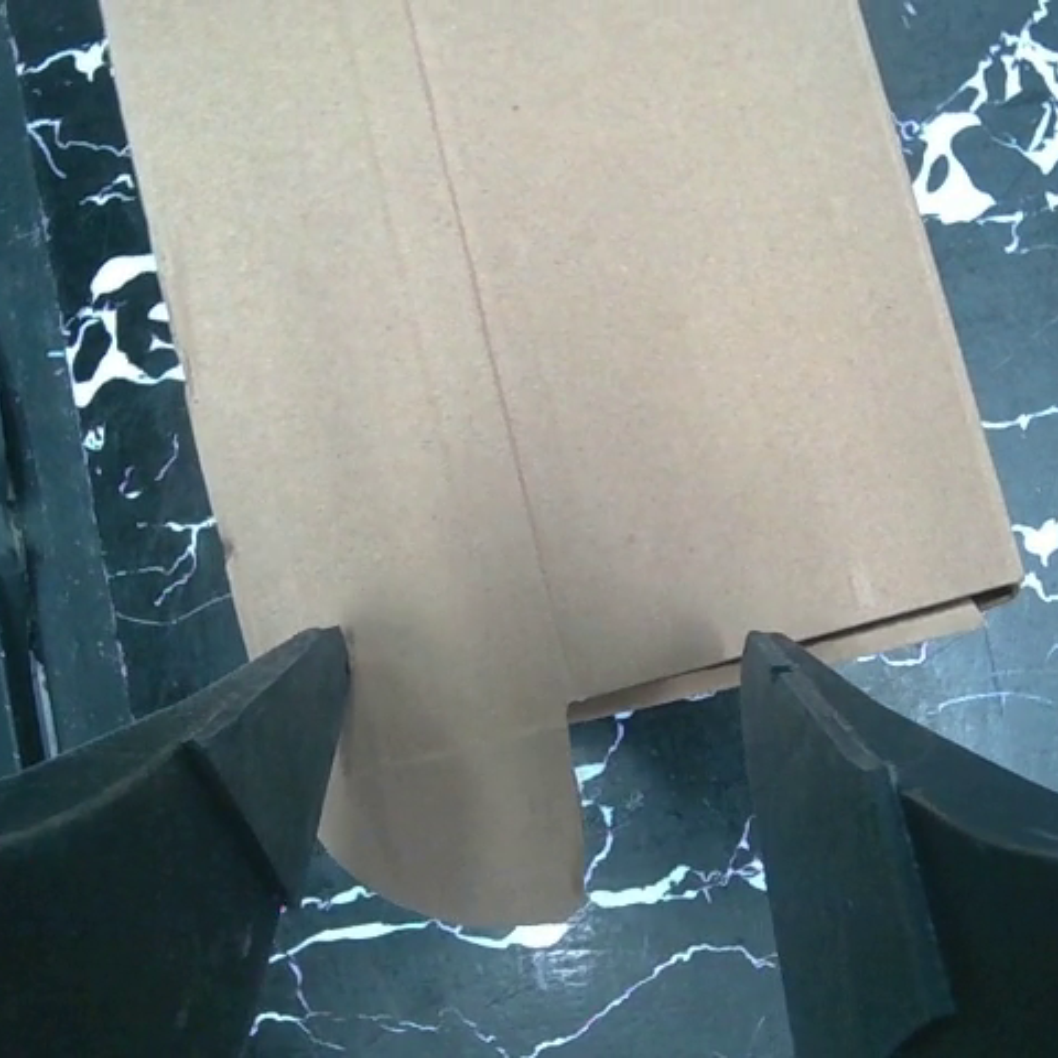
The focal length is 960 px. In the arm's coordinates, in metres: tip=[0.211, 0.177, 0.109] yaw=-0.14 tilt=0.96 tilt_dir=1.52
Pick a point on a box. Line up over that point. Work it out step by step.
Box: at (580, 402)
Going straight down, the gripper lands at: (549, 648)
Gap right in the image ≈ 0.005 m
Gap up in the image ≈ 0.043 m
Image right, in the arm's axes = (cos(yaw), sin(yaw)) = (cos(-0.14), sin(-0.14)) = (0.990, -0.140)
Image up, in the arm's axes = (-sin(yaw), cos(yaw)) = (0.140, 0.990)
Move = gap right × image right + gap up × image up = 0.005 × (0.990, -0.140) + 0.043 × (0.140, 0.990) = (0.011, 0.042) m
Goal = tip + move = (0.211, 0.177) + (0.011, 0.042) = (0.222, 0.219) m
Distance to move = √(0.011² + 0.042²) = 0.043 m
Lined up before the move (within 0.02 m)? 0.043 ≥ 0.02, so no
